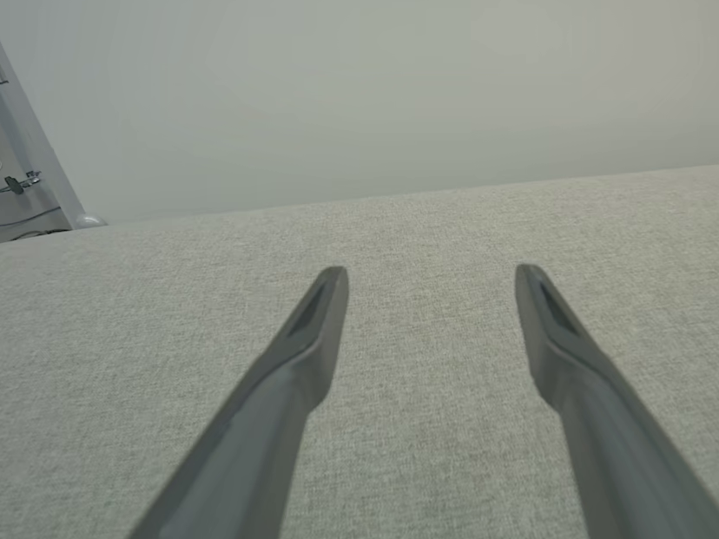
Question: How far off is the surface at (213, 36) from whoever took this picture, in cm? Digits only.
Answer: 47.0

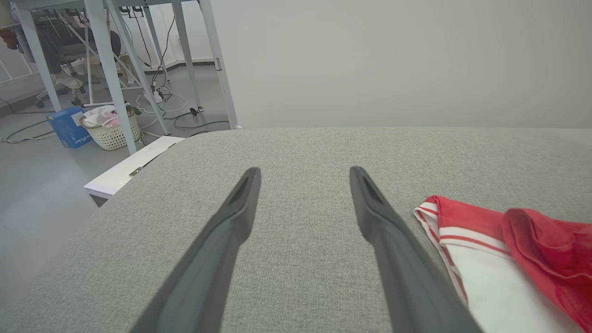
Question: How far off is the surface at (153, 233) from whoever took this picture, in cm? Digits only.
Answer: 25.6

